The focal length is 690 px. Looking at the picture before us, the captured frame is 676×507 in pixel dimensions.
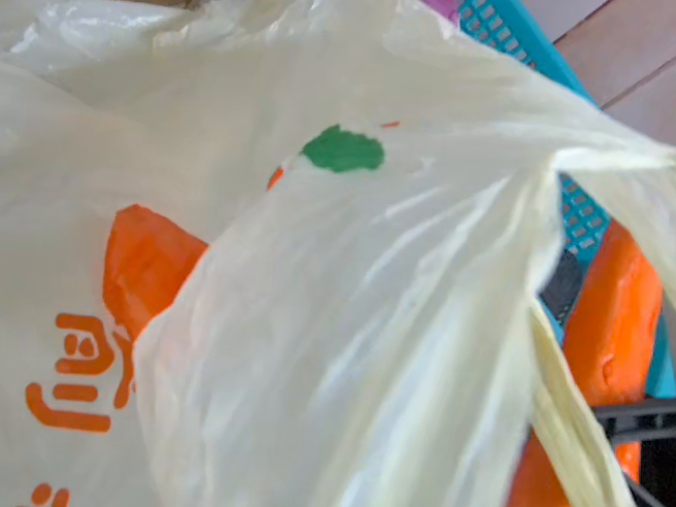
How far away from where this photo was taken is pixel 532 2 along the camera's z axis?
62.2 cm

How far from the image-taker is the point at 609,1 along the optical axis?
596mm

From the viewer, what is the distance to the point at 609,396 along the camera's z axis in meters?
0.222

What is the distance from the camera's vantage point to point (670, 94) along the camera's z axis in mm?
607
